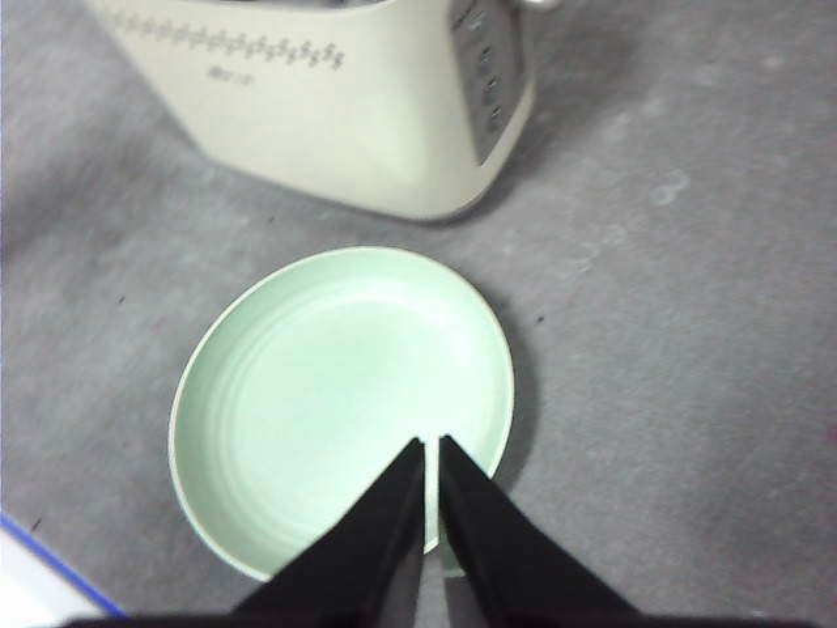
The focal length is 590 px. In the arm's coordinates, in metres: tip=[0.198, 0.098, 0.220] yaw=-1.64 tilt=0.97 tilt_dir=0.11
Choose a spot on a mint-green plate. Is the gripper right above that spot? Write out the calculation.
Mint-green plate: at (341, 398)
Spot straight below the gripper: (530, 595)
Offset right in the image ~ -0.102 m
Offset up in the image ~ 0.107 m
Image right, in the arm's axes = (cos(yaw), sin(yaw)) = (cos(-1.64), sin(-1.64)) = (-0.069, -0.998)
Image up, in the arm's axes = (-sin(yaw), cos(yaw)) = (0.998, -0.069)
Move = offset right * image right + offset up * image up = -0.102 * (-0.069, -0.998) + 0.107 * (0.998, -0.069) = (0.114, 0.094) m
Target = tip + move = (0.198, 0.098) + (0.114, 0.094) = (0.312, 0.192) m
Length of the move = sqrt(0.114**2 + 0.094**2) = 0.148 m
Lined up (within 0.02 m)? 0.148 >= 0.02, so no
